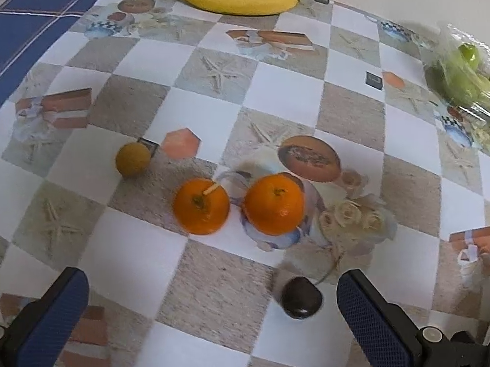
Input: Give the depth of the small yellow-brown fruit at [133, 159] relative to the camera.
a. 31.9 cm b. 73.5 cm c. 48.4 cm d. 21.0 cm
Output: d
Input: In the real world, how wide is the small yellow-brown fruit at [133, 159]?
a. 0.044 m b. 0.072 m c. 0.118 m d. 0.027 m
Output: d
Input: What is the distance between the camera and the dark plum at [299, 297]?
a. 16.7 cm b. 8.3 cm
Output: a
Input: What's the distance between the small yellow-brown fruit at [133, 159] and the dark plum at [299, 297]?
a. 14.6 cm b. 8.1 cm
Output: a
